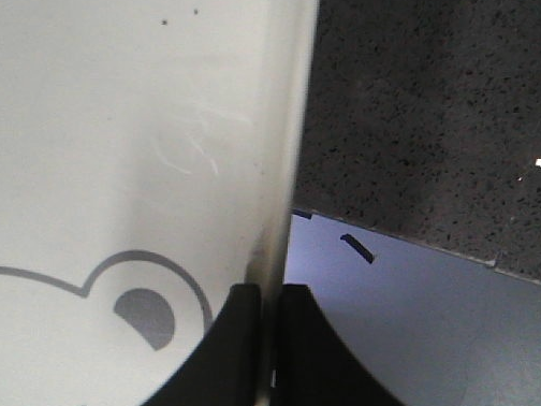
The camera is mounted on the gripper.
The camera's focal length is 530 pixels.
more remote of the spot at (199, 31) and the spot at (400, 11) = spot at (400, 11)
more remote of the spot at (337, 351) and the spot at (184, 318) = spot at (184, 318)
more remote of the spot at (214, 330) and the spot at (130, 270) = spot at (130, 270)
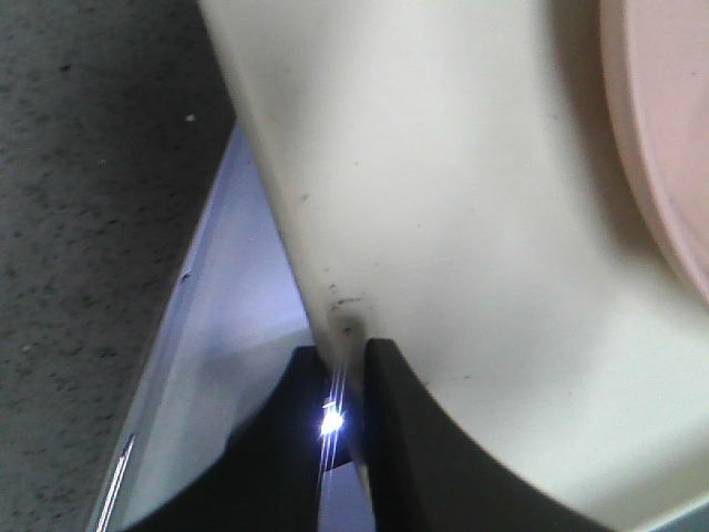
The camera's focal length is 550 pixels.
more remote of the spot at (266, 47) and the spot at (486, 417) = spot at (486, 417)
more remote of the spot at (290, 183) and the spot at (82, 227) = spot at (82, 227)
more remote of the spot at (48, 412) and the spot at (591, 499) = spot at (48, 412)
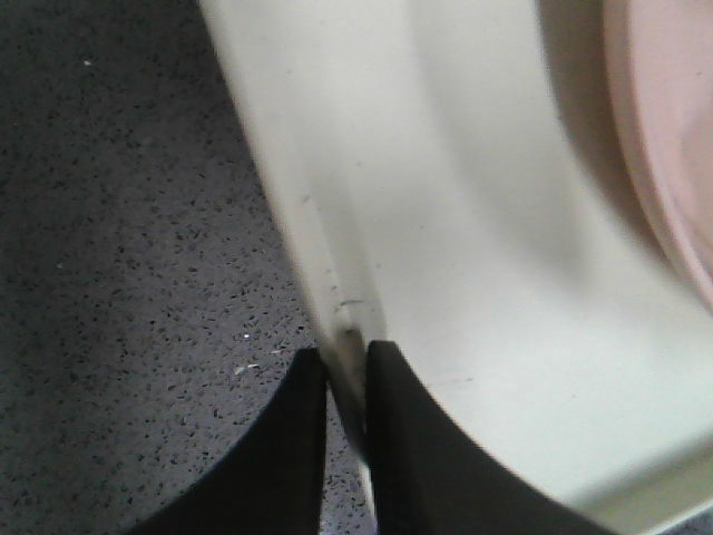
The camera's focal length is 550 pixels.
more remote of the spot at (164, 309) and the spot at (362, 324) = spot at (164, 309)
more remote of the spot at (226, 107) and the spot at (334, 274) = spot at (226, 107)
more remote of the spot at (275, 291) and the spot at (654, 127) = spot at (275, 291)
